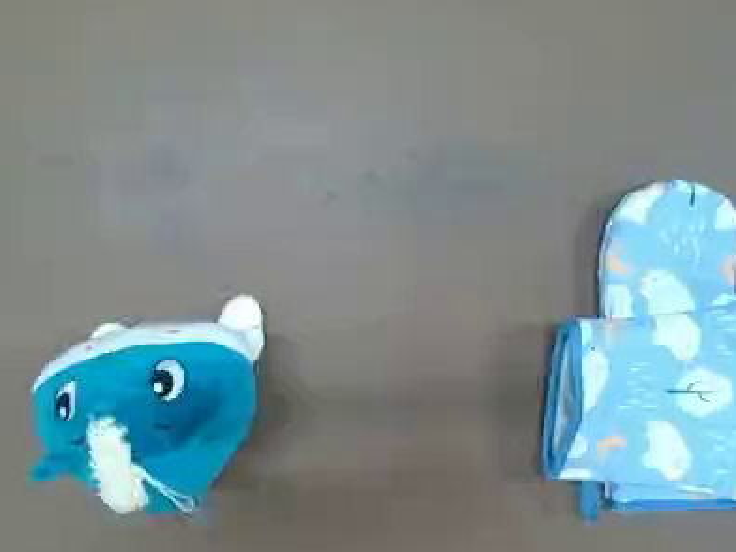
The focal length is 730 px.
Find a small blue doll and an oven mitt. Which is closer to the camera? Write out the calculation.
Small blue doll: at (147, 419), depth ≈ 40.2 cm
Oven mitt: at (693, 378), depth ≈ 55.2 cm
Depths: 40.2 < 55.2
Answer: small blue doll
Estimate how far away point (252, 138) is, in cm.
55.7
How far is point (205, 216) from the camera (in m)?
0.566
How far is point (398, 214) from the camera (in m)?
0.568
